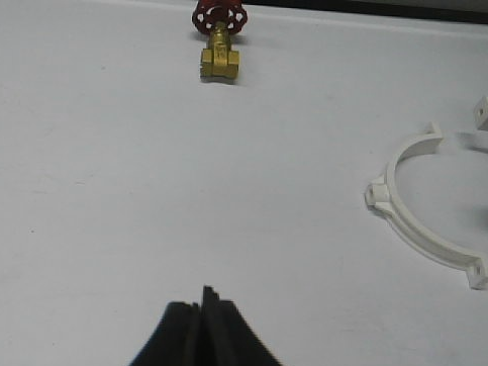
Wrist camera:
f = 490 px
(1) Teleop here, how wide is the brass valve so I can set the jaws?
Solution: 1.2 in.
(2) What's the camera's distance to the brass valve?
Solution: 17.6 in.
